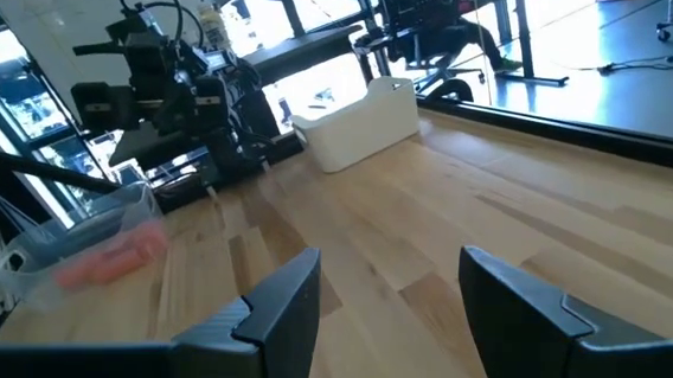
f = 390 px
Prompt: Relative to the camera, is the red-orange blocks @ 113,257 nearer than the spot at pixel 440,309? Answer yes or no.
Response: no

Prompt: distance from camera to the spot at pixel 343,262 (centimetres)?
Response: around 39.4 centimetres

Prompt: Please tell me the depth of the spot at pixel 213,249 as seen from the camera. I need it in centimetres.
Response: around 52.0 centimetres

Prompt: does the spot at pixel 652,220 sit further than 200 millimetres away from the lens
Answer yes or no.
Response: yes

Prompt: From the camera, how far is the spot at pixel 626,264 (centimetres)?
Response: around 26.7 centimetres

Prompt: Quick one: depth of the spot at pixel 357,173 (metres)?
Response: around 0.576 metres

